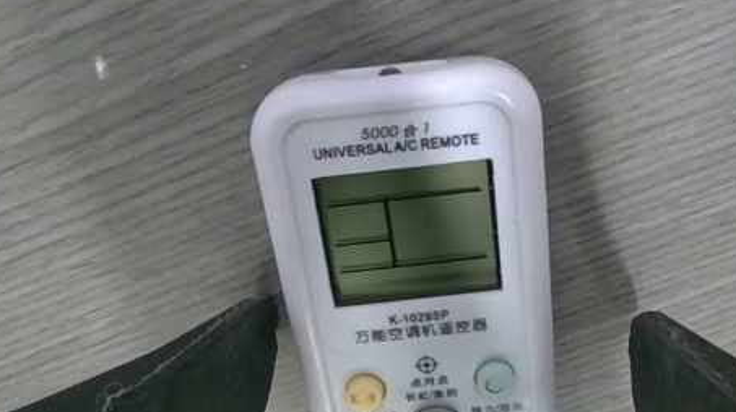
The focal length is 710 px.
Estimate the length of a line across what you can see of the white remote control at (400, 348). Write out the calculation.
Physical size ≈ 4.8 cm
Edge pixels: (299, 354), (550, 340)
Apparent size = √((550 - 299)² + (354 - 340)²) = 251 px
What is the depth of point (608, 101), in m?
0.140
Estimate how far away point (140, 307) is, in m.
0.152
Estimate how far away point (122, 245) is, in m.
0.146
